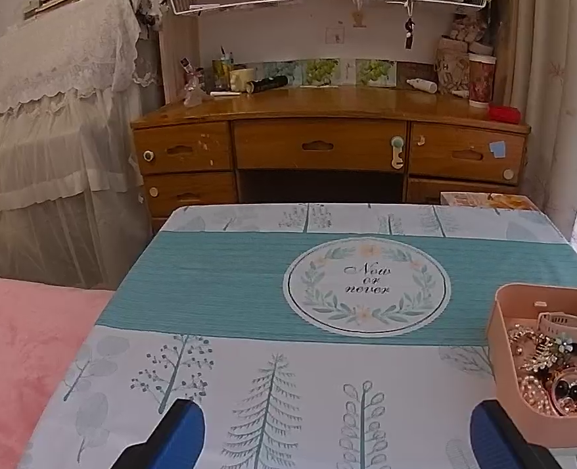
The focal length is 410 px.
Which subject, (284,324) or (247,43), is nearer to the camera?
(284,324)

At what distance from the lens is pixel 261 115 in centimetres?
108.6

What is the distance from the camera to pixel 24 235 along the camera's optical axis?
1.307 metres

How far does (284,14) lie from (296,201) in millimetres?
784

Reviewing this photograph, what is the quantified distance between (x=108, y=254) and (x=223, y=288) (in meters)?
0.949

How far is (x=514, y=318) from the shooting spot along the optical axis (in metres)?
0.382

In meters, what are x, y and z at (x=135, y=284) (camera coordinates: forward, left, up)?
(0.510, 0.206, -0.061)

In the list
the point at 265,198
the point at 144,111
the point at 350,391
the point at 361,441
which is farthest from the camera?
the point at 144,111

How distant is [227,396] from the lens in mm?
338

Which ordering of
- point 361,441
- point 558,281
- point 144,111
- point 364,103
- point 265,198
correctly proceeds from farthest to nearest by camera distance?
1. point 144,111
2. point 265,198
3. point 364,103
4. point 558,281
5. point 361,441

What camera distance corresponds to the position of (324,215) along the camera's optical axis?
0.636 meters

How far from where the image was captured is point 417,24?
131.2 centimetres

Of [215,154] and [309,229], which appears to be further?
[215,154]

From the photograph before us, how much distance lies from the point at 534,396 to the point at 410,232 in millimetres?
319

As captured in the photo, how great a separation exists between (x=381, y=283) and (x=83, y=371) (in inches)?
13.96

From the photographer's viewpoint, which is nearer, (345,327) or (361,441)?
(361,441)

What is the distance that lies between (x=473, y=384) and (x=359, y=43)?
4.579 ft

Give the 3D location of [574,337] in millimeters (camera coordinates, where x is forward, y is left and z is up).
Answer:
(310, -276, -93)

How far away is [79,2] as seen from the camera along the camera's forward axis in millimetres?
1147

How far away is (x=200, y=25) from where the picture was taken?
1.469 metres

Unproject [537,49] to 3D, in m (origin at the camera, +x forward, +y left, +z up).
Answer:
(0.872, -0.654, 0.537)

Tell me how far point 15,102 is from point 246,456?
5.002 feet

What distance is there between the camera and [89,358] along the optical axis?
0.391 m
